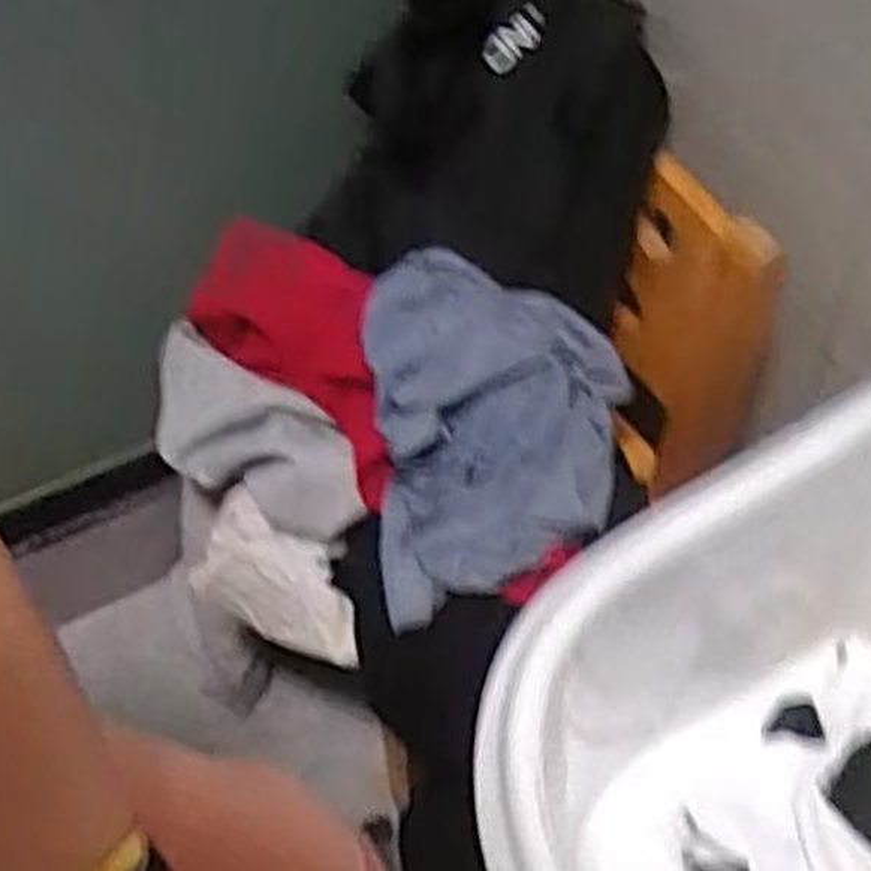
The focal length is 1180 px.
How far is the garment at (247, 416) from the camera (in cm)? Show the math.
Opposite edges: (159, 383), (366, 514)
Physical size ≈ 16.7 cm
Apparent size = sqrt((366 - 159)^2 + (514 - 383)^2) = 245 px
Depth = focal length * physical size / apparent size = 1180 * 16.7 / 245 = 80.4 cm
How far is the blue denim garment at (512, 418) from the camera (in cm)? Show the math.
Opposite edges: (426, 247), (426, 625)
Physical size ≈ 24.4 cm
Apparent size = 625 - 247 = 378 px
Depth = focal length * physical size / apparent size = 1180 * 24.4 / 378 = 76.2 cm
